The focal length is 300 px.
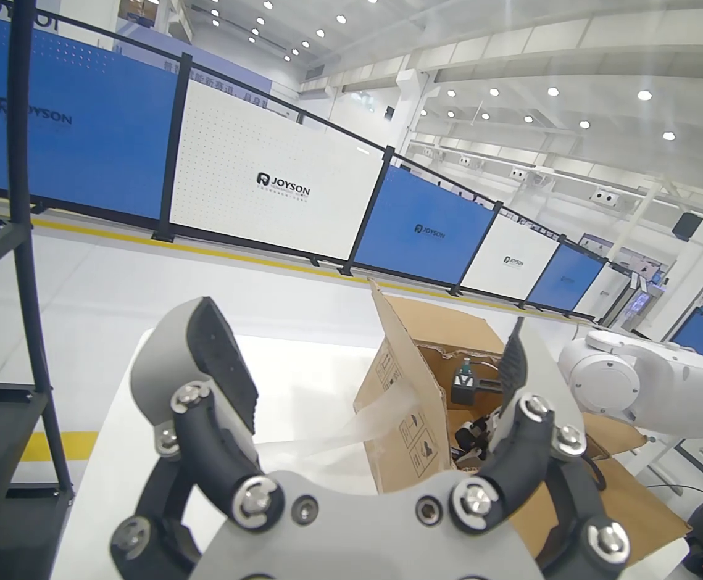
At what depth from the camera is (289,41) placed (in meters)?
7.681

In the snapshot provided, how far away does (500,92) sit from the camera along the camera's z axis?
22.326ft

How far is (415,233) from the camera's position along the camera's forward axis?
2.992 meters

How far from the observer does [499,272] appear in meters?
3.728

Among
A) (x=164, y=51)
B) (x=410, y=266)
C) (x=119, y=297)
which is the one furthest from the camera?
(x=410, y=266)

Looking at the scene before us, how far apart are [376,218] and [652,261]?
7187 millimetres

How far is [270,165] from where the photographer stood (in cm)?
224.3

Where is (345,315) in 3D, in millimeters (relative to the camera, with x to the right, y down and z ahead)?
(-36, 191, 2192)

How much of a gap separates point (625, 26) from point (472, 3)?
267.3 cm

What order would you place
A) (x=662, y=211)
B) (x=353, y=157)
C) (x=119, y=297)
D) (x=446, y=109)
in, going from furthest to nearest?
(x=446, y=109) > (x=662, y=211) > (x=353, y=157) > (x=119, y=297)

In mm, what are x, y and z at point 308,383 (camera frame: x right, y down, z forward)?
(-81, 176, 551)

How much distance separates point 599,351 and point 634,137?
358.36 inches

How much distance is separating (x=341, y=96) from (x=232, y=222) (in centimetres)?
700.8

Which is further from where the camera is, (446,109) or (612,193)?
(446,109)

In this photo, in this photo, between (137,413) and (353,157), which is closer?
(137,413)

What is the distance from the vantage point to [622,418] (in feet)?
1.095

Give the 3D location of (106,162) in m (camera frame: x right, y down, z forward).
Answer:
(-1.574, -0.817, 1.919)

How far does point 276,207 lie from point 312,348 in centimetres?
201.2

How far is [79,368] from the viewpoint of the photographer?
3.598 ft

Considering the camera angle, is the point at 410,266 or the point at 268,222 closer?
the point at 268,222

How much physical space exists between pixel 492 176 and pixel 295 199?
23.116 ft

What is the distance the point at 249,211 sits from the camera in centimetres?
237.1

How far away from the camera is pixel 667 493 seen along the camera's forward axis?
153.0 centimetres
